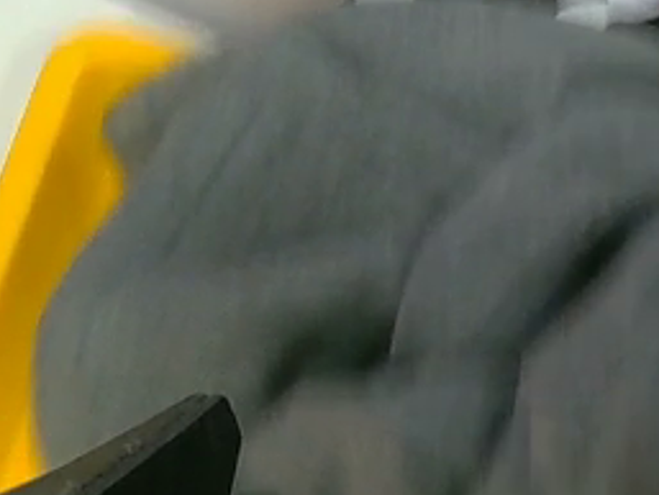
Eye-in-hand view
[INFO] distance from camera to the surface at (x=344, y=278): 247 millimeters
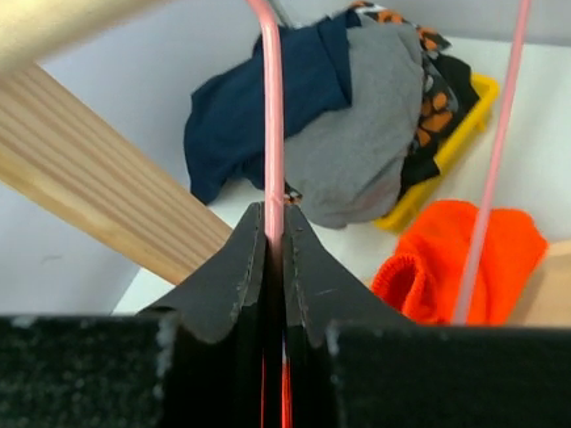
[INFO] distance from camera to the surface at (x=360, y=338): 38 millimeters
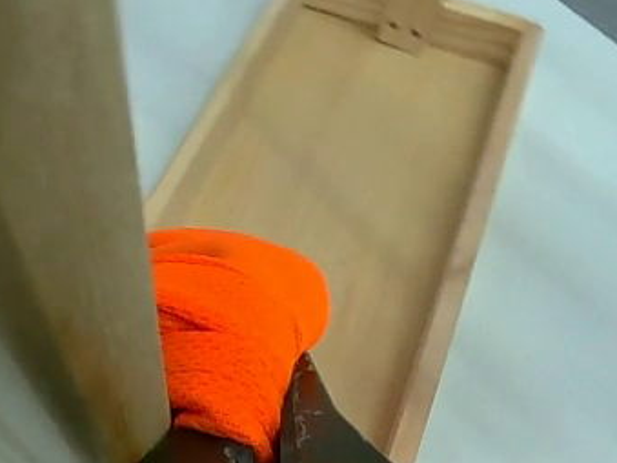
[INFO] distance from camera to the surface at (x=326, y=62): 684 millimeters
